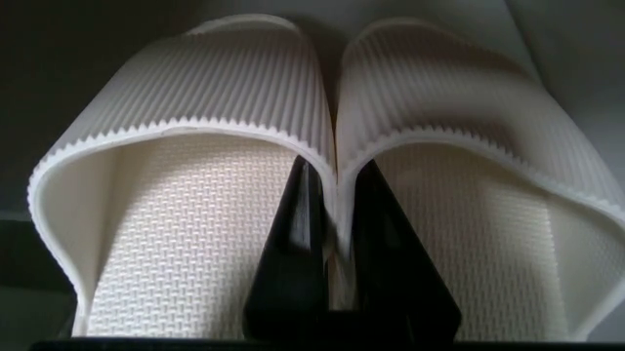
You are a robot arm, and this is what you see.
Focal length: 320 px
Depth to the point at (315, 23), please.
The camera is 28.4 cm from the point at (315, 23).

